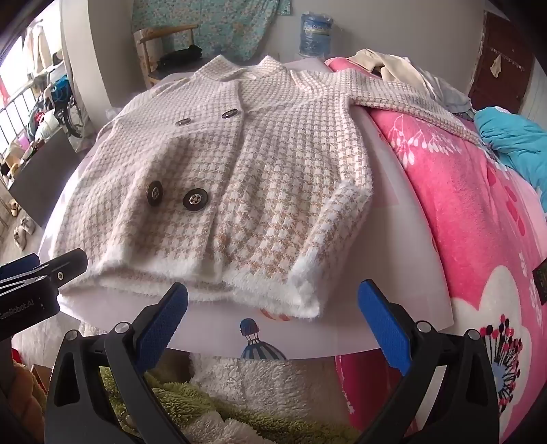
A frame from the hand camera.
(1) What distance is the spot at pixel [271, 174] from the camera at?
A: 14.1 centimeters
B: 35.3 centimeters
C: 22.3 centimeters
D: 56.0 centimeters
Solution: C
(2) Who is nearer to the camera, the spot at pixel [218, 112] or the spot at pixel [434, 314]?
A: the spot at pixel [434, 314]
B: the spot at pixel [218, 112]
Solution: A
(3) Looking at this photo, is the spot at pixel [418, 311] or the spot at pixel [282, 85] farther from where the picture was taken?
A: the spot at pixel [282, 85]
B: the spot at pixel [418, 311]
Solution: A
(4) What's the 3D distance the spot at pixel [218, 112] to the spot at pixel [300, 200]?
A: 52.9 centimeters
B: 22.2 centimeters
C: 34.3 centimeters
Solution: B
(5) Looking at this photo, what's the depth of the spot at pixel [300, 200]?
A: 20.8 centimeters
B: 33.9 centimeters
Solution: A
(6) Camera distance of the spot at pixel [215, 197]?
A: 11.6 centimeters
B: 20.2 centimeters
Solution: B
